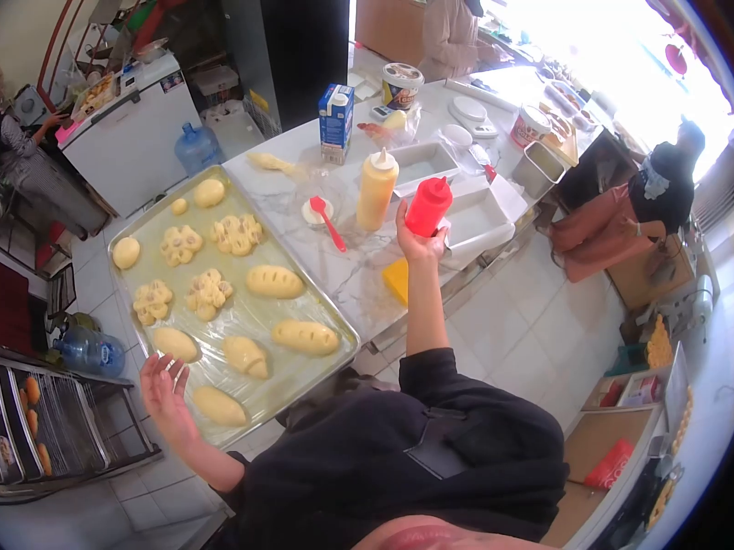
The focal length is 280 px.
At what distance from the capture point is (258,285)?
520mm

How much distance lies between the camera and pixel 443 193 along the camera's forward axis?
1.473ft

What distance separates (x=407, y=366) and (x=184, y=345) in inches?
16.72

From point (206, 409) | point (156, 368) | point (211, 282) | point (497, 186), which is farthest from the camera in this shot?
point (497, 186)

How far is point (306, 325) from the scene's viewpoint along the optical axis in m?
0.500

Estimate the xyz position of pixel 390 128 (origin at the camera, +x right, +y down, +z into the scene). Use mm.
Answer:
(74, -396, 694)

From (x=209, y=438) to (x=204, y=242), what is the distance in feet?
1.418

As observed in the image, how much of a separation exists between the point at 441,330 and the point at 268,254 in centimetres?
38.6

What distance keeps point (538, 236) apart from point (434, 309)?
1.642m

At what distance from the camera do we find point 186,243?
528mm

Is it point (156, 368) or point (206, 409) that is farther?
point (206, 409)

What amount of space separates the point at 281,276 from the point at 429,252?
0.281 meters

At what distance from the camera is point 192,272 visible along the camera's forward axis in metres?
0.541

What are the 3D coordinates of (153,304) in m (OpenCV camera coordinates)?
(-0.451, 0.067, 0.472)

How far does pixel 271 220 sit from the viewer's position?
23.44 inches

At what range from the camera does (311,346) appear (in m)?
0.499

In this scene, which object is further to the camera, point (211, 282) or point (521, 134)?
point (521, 134)

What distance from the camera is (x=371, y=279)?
1.913ft

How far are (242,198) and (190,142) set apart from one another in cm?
96.5

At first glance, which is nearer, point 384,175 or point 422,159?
point 384,175

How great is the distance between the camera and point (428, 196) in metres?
0.452

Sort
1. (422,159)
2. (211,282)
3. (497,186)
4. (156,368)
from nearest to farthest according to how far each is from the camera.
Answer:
(156,368)
(211,282)
(497,186)
(422,159)

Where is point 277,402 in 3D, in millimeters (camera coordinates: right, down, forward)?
(-163, 244, 476)
